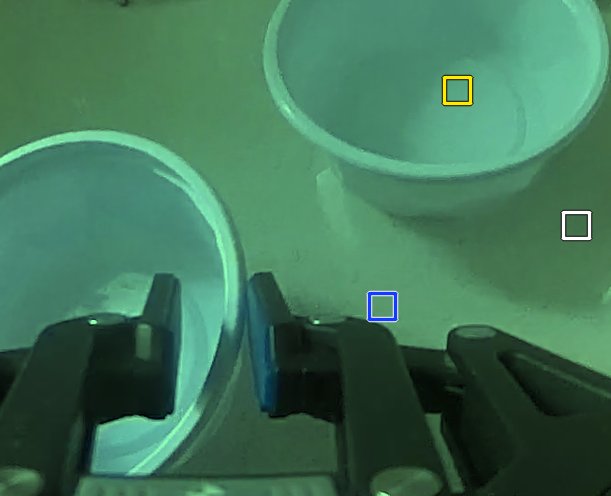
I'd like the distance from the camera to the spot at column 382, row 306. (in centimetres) roughly 22.4 centimeters
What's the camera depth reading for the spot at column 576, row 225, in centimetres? roughly 22.6 centimeters
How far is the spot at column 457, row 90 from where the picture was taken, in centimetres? roughly 26.2 centimeters
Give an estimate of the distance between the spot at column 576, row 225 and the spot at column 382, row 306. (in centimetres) roughly 7.4 centimeters
